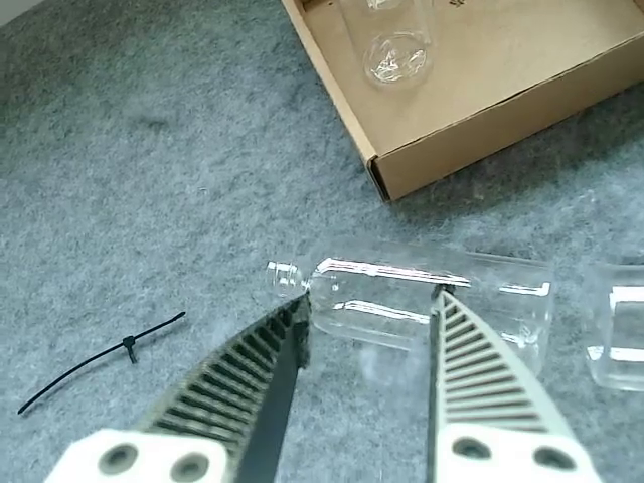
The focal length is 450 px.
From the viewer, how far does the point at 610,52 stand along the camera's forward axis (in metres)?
0.167

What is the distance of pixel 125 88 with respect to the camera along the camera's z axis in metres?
0.307

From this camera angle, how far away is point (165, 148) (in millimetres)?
276

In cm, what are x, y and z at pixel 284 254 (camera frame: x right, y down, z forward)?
(-1.9, 0.7, 22.7)

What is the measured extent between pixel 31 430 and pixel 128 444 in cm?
21.2

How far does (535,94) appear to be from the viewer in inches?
6.82

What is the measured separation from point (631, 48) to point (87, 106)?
31.3 cm

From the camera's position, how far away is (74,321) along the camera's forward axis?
0.254 meters

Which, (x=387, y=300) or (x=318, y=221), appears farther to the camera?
(x=318, y=221)

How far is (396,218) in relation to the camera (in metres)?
0.214

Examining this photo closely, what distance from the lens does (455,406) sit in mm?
89

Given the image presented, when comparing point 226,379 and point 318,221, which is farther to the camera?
point 318,221

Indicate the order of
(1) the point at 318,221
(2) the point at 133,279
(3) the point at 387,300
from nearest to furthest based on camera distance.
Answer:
1. (3) the point at 387,300
2. (1) the point at 318,221
3. (2) the point at 133,279

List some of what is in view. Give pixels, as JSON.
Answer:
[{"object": "uncapped bottle", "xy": [424, 292]}]

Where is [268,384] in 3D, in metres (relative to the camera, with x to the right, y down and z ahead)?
(-0.012, 0.031, 0.099)

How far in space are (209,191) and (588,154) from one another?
18.7 cm

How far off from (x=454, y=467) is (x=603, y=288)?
0.457 ft

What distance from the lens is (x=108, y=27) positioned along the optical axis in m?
0.335
